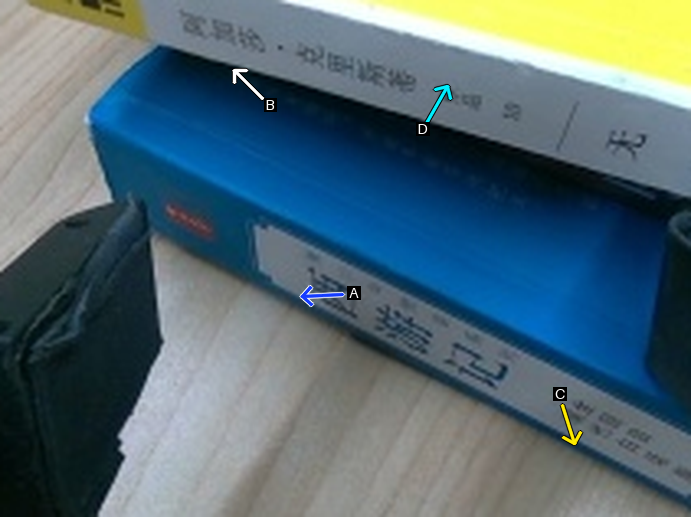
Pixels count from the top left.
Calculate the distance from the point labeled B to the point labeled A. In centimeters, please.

4.3

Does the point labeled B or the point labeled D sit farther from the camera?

point labeled B

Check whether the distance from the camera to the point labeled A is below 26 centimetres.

Yes

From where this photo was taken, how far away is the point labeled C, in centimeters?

12.0

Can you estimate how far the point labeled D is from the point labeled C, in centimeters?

6.6

